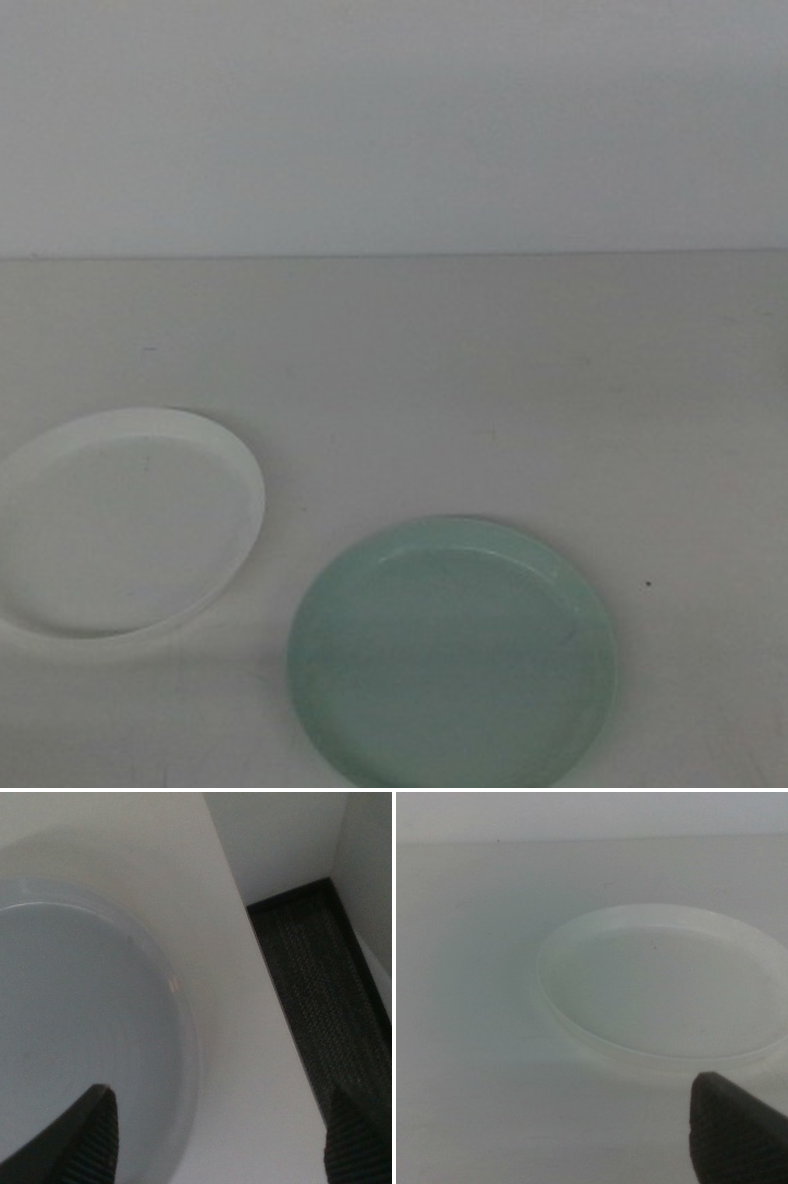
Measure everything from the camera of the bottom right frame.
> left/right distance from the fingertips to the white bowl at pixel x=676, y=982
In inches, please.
4.2 inches to the right
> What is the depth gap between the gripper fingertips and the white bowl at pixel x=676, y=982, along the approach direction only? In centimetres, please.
24.8 centimetres
